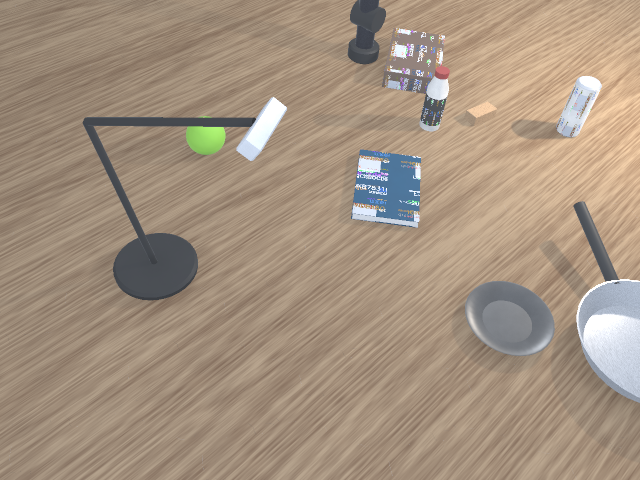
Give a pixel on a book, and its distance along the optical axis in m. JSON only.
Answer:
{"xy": [387, 188], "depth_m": 1.211}

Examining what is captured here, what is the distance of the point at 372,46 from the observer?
151.5 cm

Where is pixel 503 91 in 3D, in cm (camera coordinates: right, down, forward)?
(45.2, -36.6, 148.4)

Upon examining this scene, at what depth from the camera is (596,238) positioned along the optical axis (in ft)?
3.591

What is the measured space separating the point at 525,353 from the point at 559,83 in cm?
84.0

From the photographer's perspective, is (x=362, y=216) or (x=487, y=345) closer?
(x=487, y=345)

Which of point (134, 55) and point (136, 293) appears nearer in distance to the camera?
point (136, 293)

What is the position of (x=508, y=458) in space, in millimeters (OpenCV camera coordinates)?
(275, 319, 879)

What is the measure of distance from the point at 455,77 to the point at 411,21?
27.5 centimetres

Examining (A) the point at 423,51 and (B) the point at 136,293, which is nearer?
(B) the point at 136,293

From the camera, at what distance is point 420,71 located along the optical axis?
143.8cm

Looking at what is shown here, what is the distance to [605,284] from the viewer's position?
1047 millimetres

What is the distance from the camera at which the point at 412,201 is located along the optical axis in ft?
3.907

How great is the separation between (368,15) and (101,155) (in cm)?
81.4

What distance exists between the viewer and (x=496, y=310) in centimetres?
104.5

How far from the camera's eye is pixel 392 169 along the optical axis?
1249 millimetres

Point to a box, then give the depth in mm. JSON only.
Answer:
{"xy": [412, 60], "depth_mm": 1467}

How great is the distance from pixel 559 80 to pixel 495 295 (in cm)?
75.0

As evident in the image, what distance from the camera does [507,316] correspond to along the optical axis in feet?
3.407
